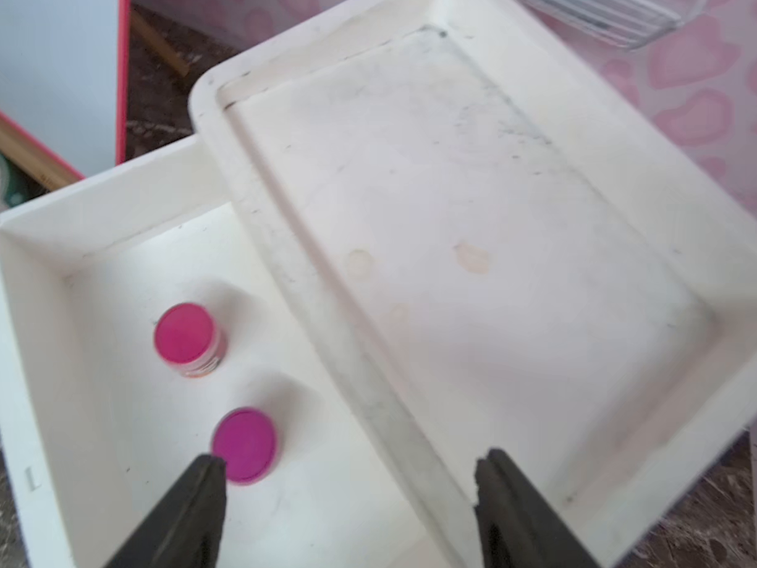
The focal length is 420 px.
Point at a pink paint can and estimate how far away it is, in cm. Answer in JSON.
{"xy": [191, 340], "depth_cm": 22.3}
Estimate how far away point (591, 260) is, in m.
0.218
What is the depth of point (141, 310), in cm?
26.1
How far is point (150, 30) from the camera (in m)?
0.551
